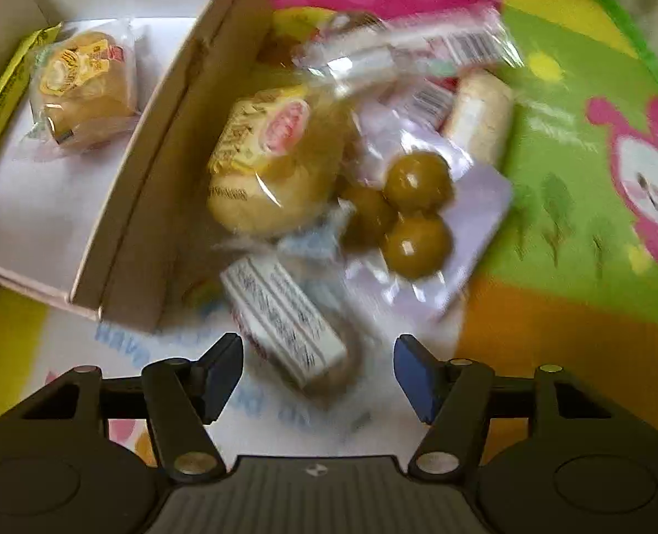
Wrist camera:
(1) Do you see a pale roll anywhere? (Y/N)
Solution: Y
